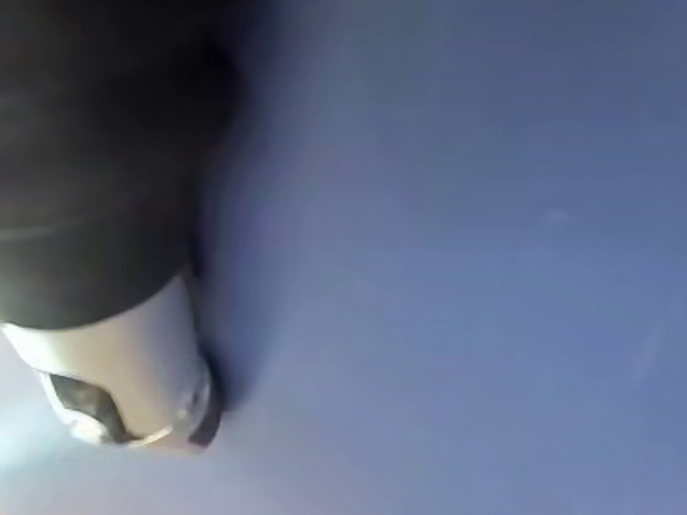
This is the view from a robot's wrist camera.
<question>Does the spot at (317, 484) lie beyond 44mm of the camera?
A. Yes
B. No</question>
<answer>A.</answer>
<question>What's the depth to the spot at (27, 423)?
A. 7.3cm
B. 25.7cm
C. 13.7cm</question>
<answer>C.</answer>
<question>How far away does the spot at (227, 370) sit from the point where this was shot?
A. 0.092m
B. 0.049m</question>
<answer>A.</answer>
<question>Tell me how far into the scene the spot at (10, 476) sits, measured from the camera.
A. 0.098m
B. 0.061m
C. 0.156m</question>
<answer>C.</answer>
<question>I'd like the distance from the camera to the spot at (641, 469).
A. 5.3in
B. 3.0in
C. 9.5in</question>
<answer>B.</answer>
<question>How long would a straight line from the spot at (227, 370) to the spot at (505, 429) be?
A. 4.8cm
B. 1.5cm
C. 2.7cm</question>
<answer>A.</answer>
